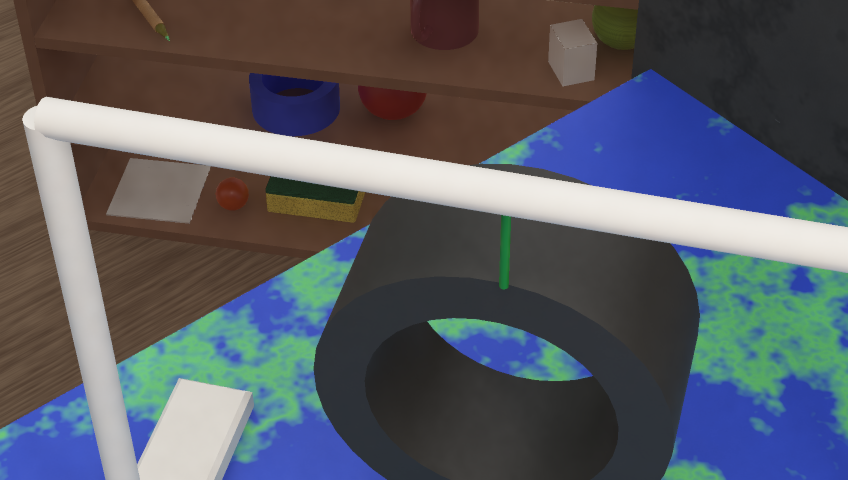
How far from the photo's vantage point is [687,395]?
2.110 ft

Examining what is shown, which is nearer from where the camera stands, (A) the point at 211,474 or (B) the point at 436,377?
(B) the point at 436,377

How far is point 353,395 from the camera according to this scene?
492mm

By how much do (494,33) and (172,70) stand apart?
1.418 feet

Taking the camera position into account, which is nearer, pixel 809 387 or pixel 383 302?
pixel 383 302

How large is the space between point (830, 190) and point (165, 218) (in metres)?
1.41

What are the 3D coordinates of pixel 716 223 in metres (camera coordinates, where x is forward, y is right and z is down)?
(0.404, 0.072, -0.004)

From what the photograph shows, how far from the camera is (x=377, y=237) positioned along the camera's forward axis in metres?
0.48

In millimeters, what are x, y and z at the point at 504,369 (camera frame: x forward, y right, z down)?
(654, 32, 51)

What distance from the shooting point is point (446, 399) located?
0.53m

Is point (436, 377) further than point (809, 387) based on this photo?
No

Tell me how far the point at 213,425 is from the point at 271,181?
4.703 feet

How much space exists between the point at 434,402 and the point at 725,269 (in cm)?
21.5

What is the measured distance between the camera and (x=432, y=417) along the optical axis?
1.699 feet

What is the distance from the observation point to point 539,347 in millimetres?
662

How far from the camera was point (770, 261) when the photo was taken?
696mm

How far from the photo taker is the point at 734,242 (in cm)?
40.4

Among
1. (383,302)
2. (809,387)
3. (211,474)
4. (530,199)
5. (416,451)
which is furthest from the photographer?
(809,387)

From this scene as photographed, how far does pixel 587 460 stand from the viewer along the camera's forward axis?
0.50 m

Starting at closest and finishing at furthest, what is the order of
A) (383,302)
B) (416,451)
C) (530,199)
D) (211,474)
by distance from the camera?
(530,199), (383,302), (416,451), (211,474)

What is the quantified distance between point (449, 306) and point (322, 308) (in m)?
0.23

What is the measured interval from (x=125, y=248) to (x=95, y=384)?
1547 millimetres

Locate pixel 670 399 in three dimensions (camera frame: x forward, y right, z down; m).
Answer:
(0.460, 0.069, 0.045)
